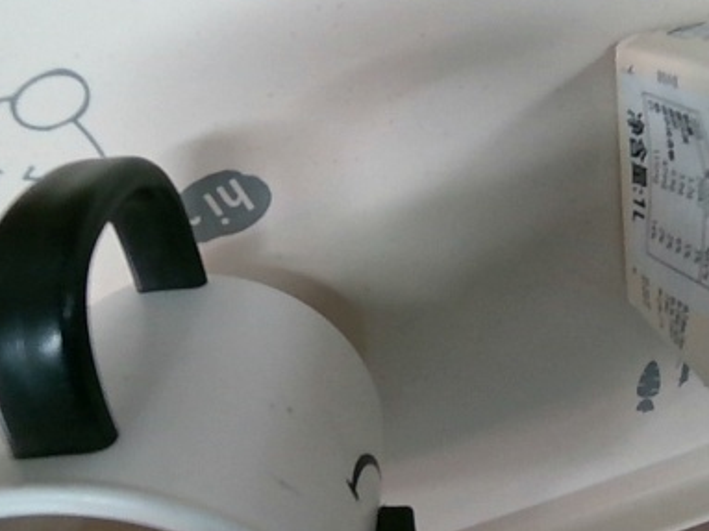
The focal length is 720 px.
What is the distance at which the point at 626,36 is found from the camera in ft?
0.543

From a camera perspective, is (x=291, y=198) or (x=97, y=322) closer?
(x=97, y=322)

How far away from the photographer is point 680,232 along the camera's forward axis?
15.3 cm

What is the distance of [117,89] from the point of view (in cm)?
17.2

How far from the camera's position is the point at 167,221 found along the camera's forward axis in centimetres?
15.6

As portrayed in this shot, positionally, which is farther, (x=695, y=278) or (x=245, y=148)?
(x=245, y=148)

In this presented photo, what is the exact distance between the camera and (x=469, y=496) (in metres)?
0.216

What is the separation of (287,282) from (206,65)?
0.057m

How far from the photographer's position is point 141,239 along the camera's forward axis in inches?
6.20

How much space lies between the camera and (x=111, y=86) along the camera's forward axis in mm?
172

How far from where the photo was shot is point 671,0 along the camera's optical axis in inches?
6.39

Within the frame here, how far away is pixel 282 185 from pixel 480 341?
6.8 centimetres

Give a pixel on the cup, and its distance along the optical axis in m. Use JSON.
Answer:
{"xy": [176, 437], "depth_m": 0.118}

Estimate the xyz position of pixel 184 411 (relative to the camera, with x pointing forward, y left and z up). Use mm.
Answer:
(125, 29, -25)

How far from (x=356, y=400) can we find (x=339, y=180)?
5.5cm

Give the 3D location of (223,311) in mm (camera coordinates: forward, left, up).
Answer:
(158, 28, -10)

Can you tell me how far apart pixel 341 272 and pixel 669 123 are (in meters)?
0.088

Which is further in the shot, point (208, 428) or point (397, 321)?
point (397, 321)
